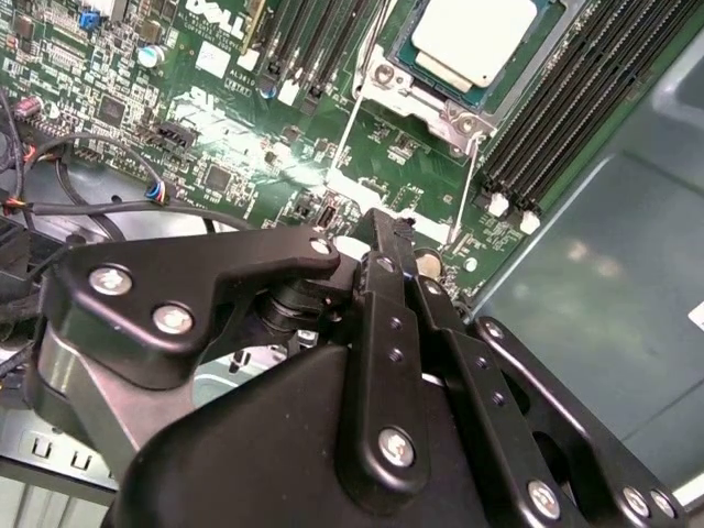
(1) How much farther away does the spot at (259, 155) sit than the spot at (161, 251)?
(a) 9.1 cm (b) 14.0 cm
Solution: b
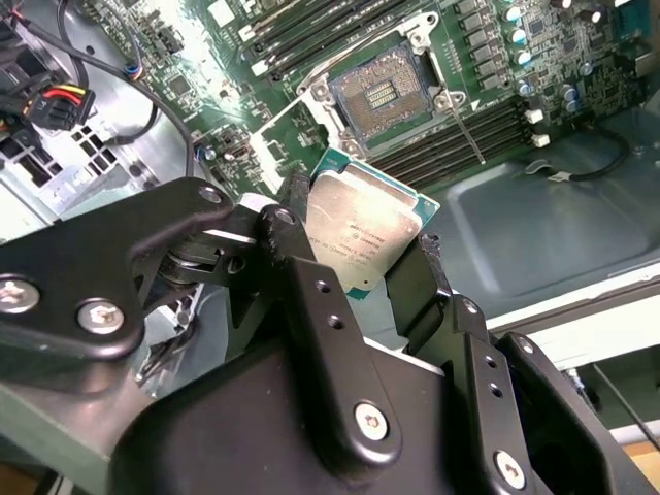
(2) How much farther away does the spot at (237, 110) sit than the spot at (644, 283)?
(a) 10.7 cm (b) 6.0 cm (c) 34.2 cm (d) 19.1 cm
Solution: a
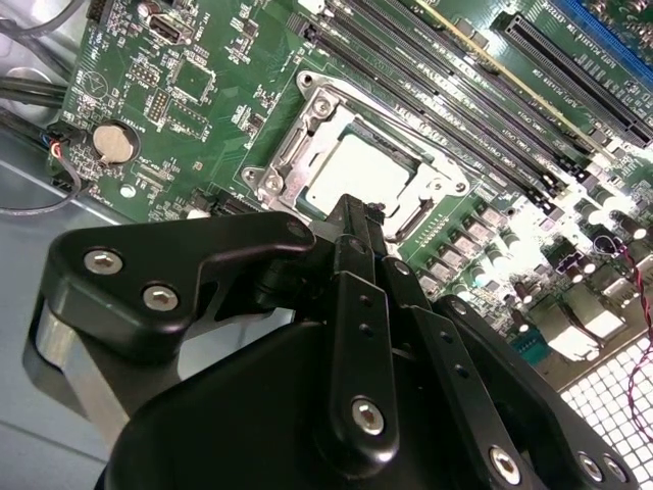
(3) How much farther away does the spot at (573, 276) sit than the spot at (462, 50)?
(a) 4.4 cm (b) 2.5 cm
Solution: a
